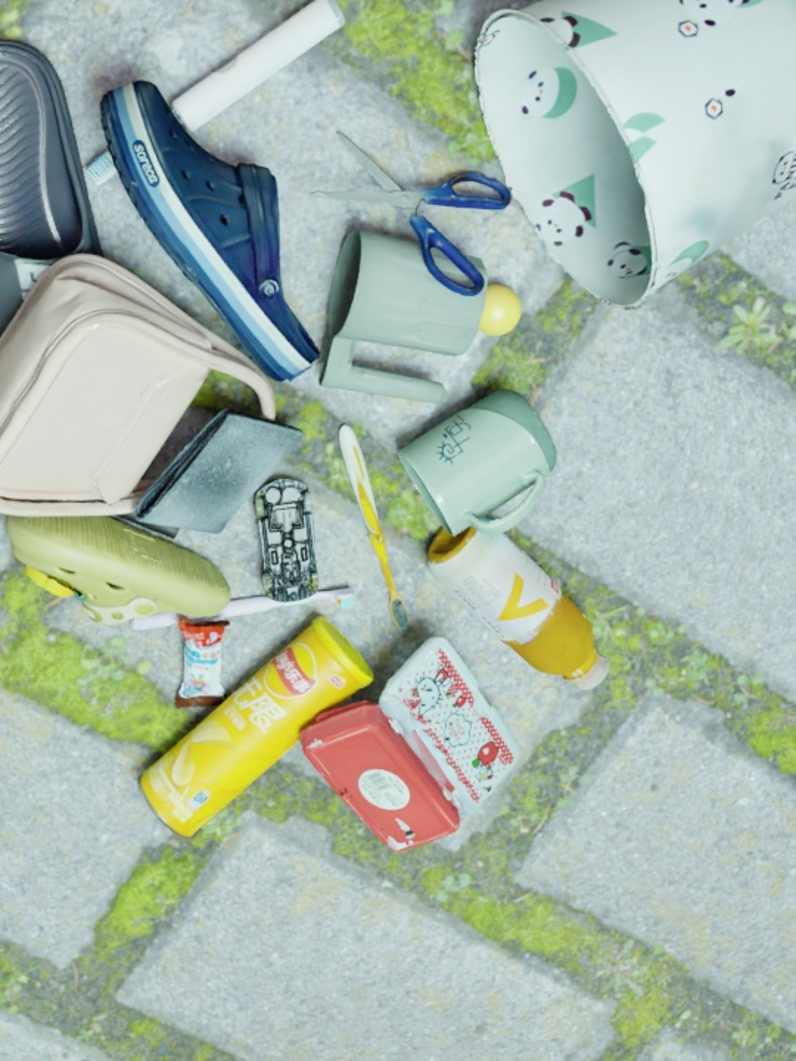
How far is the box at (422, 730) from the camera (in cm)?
115.9
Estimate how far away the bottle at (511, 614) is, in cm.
114.8
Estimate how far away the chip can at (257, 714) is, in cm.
114.8
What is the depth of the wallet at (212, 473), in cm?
105.8
